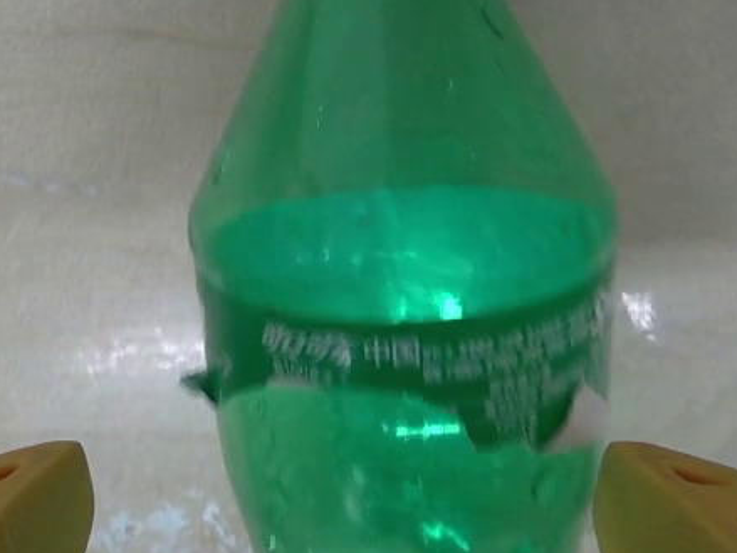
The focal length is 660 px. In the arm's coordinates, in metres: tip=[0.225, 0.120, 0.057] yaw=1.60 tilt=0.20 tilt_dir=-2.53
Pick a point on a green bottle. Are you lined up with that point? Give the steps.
Green bottle: at (402, 340)
Going straight down, the gripper lands at: (343, 473)
Error right in the picture ≈ 0.009 m
Error up in the picture ≈ 0.028 m
Picture right, in the arm's axes = (cos(yaw), sin(yaw)) = (cos(1.60), sin(1.60)) = (-0.029, 1.000)
Picture up, in the arm's axes = (-sin(yaw), cos(yaw)) = (-1.000, -0.029)
Move = error right × picture right + error up × picture up = 0.009 × (-0.029, 1.000) + 0.028 × (-1.000, -0.029) = (-0.028, 0.008) m
Target = tip + move = (0.225, 0.120) + (-0.028, 0.008) = (0.197, 0.128) m
Length of the move = √((-0.028)² + 0.008²) = 0.029 m
Lined up (within 0.02 m)? 0.029 ≥ 0.02, so no
